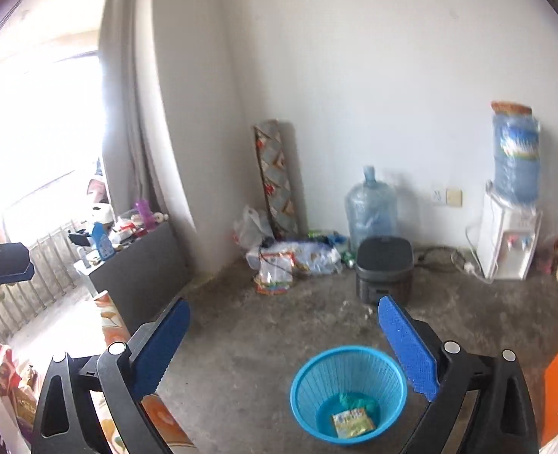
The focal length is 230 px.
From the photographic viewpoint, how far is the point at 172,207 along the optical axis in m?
1.329

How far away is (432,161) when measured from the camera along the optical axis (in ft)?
3.241

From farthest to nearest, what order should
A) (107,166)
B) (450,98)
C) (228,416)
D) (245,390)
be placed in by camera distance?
1. (107,166)
2. (450,98)
3. (245,390)
4. (228,416)

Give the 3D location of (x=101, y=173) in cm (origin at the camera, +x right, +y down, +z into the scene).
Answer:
(-136.1, -42.7, 138.3)

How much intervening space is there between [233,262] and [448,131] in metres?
1.486

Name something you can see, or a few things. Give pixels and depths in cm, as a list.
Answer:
- yellow-green snack packet [353,423]: 40.1 cm

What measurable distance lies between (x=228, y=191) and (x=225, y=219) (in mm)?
176

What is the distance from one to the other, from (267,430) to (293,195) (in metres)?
1.339

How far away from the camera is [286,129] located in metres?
1.376

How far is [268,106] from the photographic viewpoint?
1366mm

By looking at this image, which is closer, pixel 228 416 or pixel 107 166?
pixel 228 416

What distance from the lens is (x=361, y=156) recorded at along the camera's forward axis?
1.201 metres

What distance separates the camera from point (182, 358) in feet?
2.704

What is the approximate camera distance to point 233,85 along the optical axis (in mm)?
1375

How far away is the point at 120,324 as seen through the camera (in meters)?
0.372

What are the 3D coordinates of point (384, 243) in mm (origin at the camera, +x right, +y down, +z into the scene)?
(468, 69, 962)

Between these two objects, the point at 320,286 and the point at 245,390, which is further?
the point at 320,286

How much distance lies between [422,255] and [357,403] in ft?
3.060
